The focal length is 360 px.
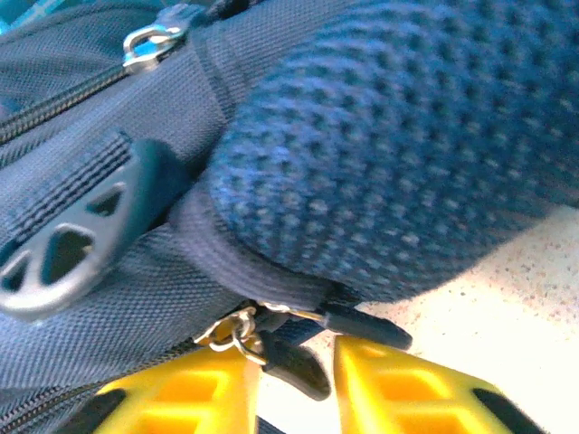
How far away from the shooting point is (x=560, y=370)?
0.199 meters

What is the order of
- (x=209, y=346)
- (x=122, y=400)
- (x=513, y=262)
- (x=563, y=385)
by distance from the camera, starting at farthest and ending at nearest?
(x=513, y=262) > (x=563, y=385) > (x=209, y=346) > (x=122, y=400)

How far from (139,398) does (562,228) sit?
0.911 ft

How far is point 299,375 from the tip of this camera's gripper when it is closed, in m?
0.007

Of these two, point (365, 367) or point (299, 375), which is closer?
point (365, 367)

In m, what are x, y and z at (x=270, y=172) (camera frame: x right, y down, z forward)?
(-0.004, -0.009, 0.068)

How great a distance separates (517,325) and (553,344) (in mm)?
20

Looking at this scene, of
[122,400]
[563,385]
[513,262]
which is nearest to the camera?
[122,400]

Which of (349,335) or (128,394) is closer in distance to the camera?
(128,394)

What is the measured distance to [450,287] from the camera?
0.253 m

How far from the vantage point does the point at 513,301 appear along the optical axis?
229mm

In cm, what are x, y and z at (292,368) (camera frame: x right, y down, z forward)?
(0.0, 3.9, 9.3)

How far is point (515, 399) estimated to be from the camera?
0.201 meters

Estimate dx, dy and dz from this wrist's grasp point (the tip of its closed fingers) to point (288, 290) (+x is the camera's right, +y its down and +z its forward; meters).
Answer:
(-0.002, -0.018, -0.011)

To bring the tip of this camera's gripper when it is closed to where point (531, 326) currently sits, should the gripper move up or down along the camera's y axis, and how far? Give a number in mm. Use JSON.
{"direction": "down", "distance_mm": 31}

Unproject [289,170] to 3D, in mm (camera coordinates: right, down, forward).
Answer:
(0, -9, 67)

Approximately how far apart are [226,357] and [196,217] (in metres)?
0.031

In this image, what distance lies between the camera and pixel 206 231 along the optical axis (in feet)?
0.239

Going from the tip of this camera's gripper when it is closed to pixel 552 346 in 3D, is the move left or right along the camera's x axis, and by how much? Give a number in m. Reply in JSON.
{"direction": "right", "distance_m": 0.153}

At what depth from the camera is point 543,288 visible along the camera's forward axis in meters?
0.225

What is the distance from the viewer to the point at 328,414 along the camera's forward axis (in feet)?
0.796

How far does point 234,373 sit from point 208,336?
23mm

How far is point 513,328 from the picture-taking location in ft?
0.724

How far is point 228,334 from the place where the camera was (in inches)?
3.56

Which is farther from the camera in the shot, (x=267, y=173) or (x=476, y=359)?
(x=476, y=359)

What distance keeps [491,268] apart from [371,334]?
199 millimetres
